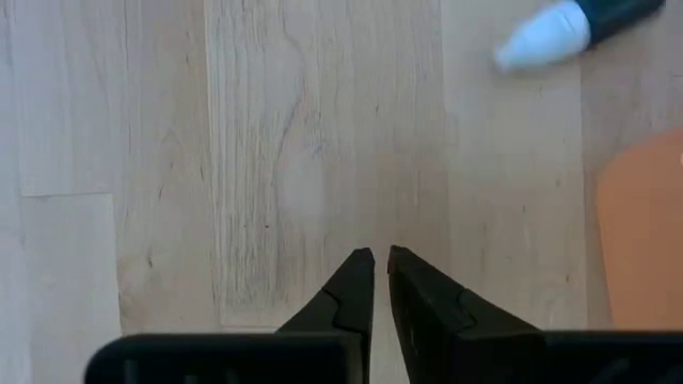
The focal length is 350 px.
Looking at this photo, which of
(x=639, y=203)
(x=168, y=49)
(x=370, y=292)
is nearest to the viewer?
(x=370, y=292)

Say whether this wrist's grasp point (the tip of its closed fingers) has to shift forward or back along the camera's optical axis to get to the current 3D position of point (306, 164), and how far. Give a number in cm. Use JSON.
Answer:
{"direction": "forward", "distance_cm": 2.2}

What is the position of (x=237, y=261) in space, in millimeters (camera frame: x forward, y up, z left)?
(137, -26, 42)

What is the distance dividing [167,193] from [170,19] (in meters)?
0.07

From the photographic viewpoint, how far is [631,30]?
11.3 cm

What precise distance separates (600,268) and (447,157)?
0.203ft

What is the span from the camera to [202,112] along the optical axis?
0.450 ft

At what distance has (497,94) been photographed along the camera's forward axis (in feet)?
0.39

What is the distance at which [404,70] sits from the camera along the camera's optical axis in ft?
0.41

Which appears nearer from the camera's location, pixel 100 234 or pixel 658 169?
pixel 658 169

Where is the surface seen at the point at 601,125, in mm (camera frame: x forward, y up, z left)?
(115, 24, -86)

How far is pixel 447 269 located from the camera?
12.4cm

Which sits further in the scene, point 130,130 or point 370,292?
point 130,130

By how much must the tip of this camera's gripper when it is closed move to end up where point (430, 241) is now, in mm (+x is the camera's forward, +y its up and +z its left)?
(16, 2, -21)

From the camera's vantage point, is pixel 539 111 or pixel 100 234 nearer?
pixel 539 111

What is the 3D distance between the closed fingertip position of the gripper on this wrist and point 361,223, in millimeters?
22

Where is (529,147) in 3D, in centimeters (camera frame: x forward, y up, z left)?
(11.8, 1.7, -6.4)

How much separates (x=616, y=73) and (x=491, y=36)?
0.139 ft

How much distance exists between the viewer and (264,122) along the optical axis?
0.438ft

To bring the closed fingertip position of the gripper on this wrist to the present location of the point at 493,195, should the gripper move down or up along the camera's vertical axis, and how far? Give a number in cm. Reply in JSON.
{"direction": "up", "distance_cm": 1.9}

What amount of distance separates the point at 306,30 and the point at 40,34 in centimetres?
11.8

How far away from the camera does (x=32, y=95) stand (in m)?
0.15

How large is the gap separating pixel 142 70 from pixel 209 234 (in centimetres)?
7.3

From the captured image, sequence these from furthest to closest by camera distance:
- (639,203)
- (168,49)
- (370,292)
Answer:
(168,49)
(639,203)
(370,292)

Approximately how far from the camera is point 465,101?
0.400 feet

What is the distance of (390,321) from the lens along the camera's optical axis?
0.13 meters
